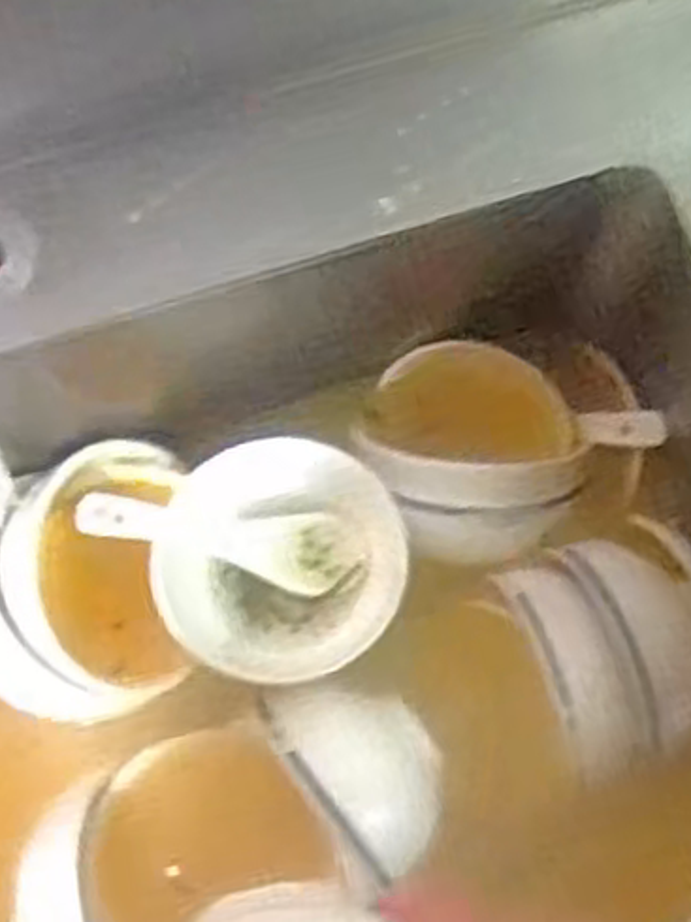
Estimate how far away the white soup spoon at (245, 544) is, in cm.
58.8
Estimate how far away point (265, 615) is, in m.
0.554
